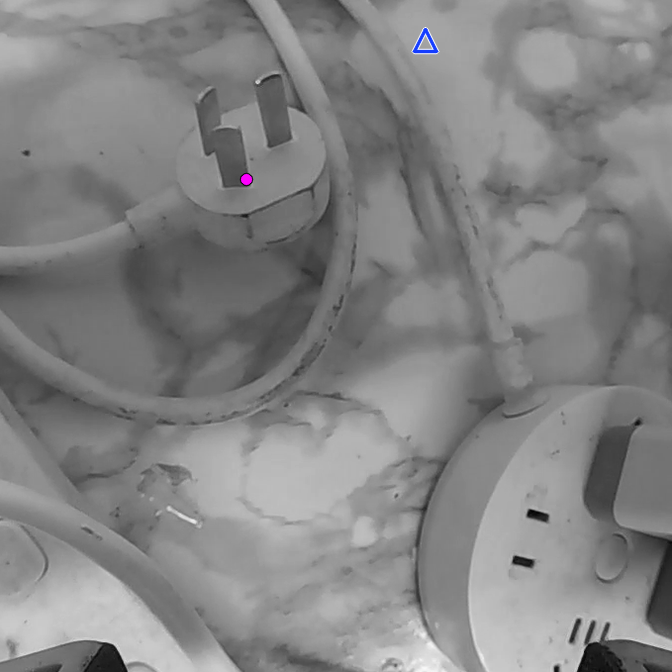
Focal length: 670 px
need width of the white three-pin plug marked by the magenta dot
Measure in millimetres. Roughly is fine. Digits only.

35

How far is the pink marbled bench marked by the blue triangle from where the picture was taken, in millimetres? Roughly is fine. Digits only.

193

